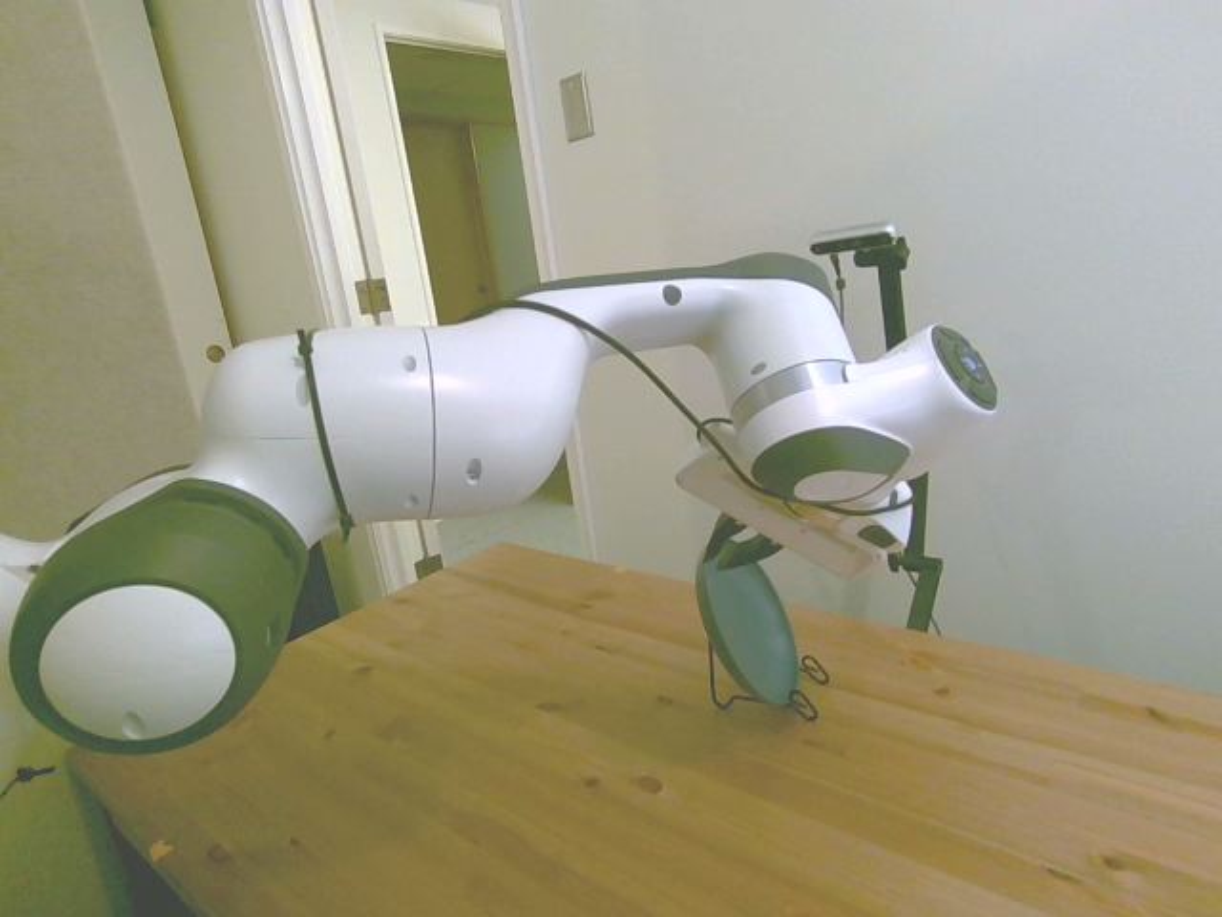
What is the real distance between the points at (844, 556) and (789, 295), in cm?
26.7
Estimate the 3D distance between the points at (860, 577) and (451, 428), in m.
0.45
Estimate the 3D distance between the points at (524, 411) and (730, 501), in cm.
32.1
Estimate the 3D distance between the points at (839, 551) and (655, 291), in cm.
31.0
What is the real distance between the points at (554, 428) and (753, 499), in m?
0.30
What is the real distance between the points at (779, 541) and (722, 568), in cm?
9.3
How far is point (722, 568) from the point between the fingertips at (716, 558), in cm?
1.4
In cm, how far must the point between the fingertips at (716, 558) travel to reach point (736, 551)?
3.0
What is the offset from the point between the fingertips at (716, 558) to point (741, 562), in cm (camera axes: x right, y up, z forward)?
2.0, 0.0, -3.0
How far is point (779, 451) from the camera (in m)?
0.48
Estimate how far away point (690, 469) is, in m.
0.65
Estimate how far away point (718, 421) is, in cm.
62.1
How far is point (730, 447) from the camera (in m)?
0.62
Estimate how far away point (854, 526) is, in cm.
60.4
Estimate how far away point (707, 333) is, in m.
0.53
